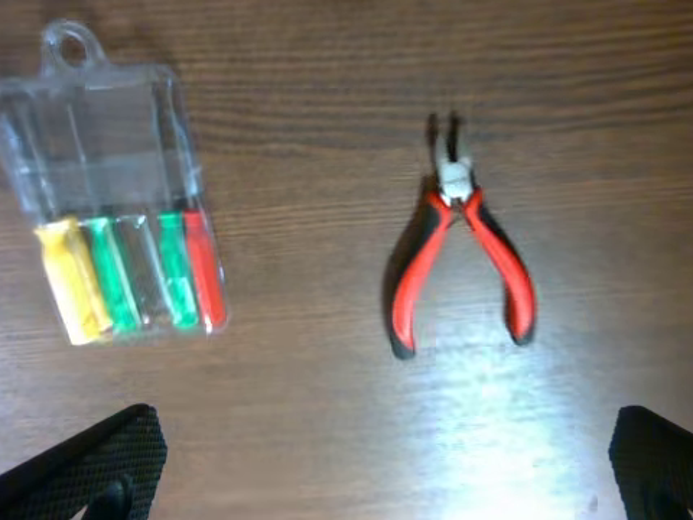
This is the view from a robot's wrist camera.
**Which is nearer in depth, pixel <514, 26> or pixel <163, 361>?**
Pixel <514, 26>

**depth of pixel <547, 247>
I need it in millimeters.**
215 mm

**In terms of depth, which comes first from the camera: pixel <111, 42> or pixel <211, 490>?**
Pixel <111, 42>

